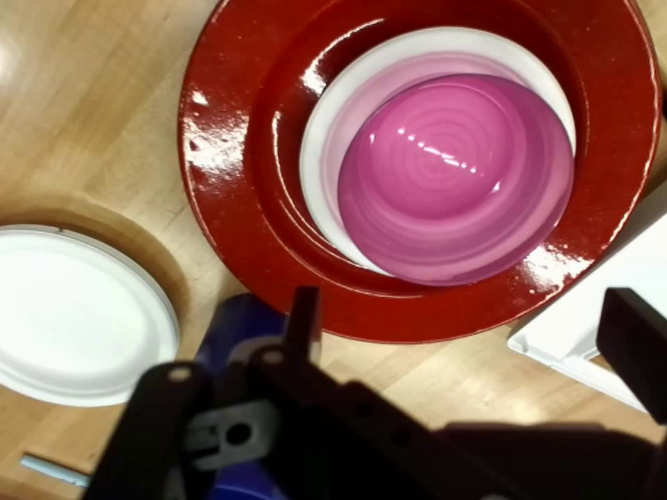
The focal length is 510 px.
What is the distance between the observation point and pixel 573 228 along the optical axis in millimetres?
298

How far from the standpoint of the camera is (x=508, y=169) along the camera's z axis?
0.29 meters

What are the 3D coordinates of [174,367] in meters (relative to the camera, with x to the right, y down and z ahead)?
(-0.033, 0.024, 0.108)

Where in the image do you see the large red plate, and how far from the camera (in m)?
[221, 152], 0.281 m

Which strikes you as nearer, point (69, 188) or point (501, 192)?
point (501, 192)

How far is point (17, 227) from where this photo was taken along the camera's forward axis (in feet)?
1.05

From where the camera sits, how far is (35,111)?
29.2 centimetres

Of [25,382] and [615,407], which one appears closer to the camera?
[25,382]

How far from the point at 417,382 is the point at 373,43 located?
0.859ft

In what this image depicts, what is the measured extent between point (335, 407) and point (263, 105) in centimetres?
21.5

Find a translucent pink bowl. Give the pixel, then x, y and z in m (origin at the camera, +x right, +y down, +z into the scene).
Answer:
[444,160], at (0.064, -0.052, 0.292)

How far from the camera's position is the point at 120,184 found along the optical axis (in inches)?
12.39

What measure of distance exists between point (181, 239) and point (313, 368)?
9.65 inches

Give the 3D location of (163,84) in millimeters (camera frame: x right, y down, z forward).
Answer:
(-91, -89, 281)

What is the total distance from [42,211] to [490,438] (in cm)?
31.9

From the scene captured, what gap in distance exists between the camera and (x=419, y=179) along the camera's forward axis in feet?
0.98

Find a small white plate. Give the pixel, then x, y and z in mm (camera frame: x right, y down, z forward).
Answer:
(320, 149), at (-7, -54, 276)

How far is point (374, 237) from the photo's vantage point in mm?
286

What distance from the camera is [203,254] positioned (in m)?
0.34

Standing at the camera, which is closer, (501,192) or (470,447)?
(470,447)
